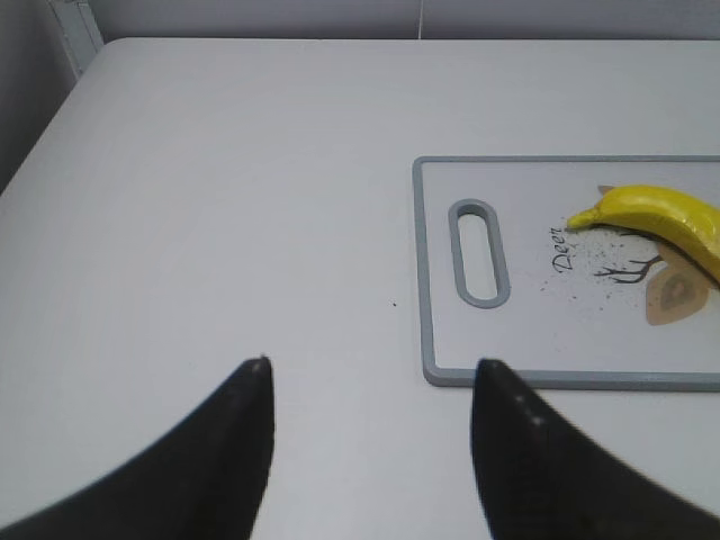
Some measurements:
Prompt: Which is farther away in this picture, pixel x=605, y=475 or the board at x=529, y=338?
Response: It would be the board at x=529, y=338.

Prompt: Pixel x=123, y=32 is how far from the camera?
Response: I'd estimate 712 millimetres.

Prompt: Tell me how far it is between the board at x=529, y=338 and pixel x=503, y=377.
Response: That's roughly 294 millimetres.

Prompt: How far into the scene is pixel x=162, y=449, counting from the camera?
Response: I'd say 81 millimetres.

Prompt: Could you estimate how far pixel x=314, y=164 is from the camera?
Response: Somewhere near 524 millimetres.

